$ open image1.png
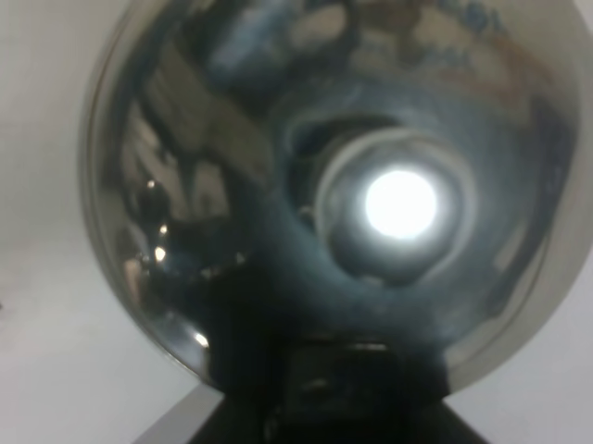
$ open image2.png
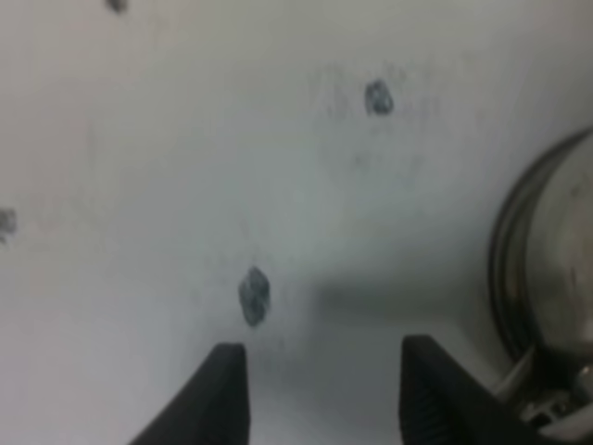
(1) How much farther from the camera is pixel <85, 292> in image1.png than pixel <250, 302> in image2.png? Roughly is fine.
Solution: 10 centimetres
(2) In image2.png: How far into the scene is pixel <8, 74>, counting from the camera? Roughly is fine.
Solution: approx. 19 centimetres
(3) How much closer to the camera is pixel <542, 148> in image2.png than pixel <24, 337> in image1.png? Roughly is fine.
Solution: 9 centimetres
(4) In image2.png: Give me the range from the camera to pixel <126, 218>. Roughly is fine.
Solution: approx. 18 centimetres
